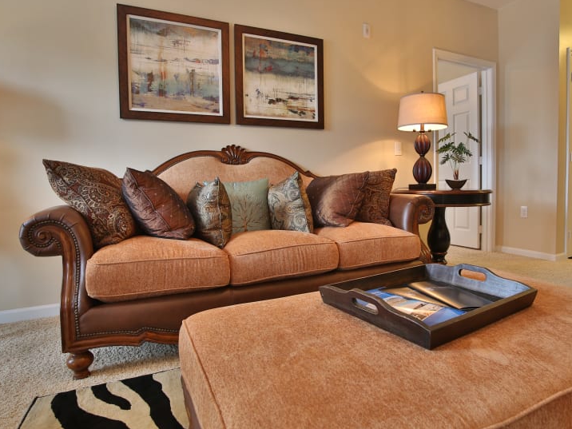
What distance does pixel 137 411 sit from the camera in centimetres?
127

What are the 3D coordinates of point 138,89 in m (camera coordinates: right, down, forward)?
(-0.93, -0.81, 2.39)

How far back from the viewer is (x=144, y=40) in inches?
94.1

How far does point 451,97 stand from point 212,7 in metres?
2.89

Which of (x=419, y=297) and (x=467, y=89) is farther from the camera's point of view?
(x=467, y=89)

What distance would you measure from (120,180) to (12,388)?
986mm

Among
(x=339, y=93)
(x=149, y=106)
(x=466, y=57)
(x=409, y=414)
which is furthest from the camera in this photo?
(x=466, y=57)

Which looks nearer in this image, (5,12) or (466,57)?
(5,12)

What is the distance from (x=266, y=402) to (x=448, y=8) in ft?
13.1

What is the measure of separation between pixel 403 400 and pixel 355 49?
9.77 feet

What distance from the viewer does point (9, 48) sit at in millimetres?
2155

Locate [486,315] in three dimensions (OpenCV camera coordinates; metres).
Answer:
(0.45, 0.23, 0.78)

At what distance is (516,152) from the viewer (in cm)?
357

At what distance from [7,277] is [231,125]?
1622 millimetres

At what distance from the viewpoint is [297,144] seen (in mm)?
2800

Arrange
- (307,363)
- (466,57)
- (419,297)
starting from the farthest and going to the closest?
(466,57) > (419,297) > (307,363)

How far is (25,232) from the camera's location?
1455 mm

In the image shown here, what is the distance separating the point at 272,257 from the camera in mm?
1727

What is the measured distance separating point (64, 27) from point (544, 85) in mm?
3954

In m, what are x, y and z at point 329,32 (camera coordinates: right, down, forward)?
(0.36, -1.47, 2.87)

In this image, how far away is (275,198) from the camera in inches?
87.1

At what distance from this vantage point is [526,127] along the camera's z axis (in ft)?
11.3
